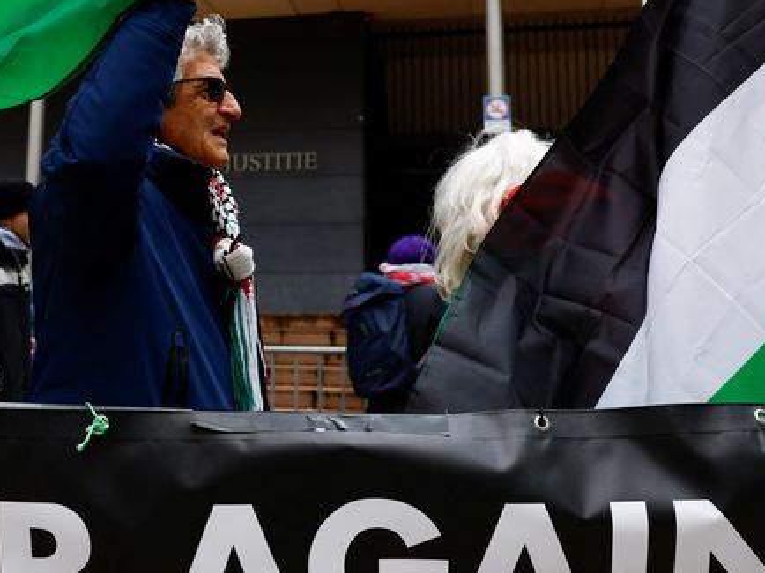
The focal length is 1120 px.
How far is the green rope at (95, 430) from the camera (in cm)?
169.6
